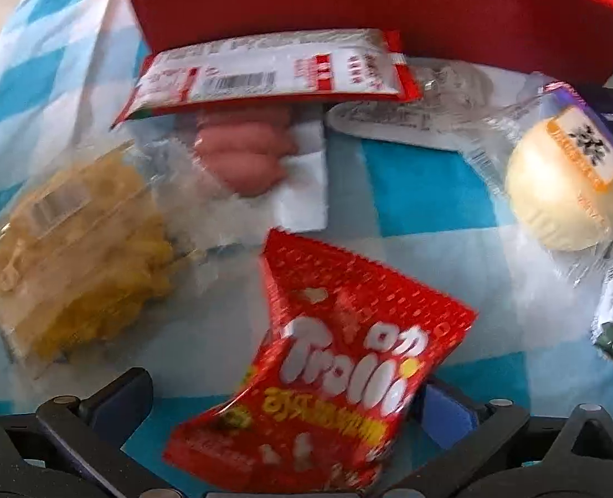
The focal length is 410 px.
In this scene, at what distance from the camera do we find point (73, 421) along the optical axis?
7.7 centimetres

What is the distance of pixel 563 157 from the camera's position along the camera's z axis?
0.14 metres

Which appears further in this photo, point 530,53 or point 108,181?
point 530,53

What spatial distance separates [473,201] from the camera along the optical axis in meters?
0.17

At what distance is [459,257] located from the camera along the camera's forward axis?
0.16 m

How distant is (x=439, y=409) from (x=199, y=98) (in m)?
0.15

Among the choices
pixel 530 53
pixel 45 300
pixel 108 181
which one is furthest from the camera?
pixel 530 53

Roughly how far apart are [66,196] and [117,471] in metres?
0.11

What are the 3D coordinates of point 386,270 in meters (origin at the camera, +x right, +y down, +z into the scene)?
(0.027, 0.007, 0.136)

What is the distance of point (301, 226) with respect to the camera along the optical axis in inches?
6.31

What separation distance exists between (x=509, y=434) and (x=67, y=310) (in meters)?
0.14

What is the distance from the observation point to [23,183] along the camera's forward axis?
17.3 centimetres

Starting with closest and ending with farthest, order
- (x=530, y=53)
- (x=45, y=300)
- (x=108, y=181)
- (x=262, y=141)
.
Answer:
1. (x=45, y=300)
2. (x=108, y=181)
3. (x=262, y=141)
4. (x=530, y=53)

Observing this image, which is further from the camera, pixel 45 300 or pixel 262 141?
pixel 262 141

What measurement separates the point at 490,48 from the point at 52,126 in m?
0.24

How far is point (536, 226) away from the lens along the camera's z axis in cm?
15.8

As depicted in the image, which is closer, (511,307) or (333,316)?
(333,316)

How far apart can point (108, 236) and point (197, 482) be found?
0.09m

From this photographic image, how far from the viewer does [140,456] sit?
0.435ft

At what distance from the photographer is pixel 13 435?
2.77 inches

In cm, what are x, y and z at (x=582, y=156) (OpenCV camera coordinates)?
(11.1, -3.9, 13.6)

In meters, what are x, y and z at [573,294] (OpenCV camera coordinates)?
(0.122, 0.018, 0.159)
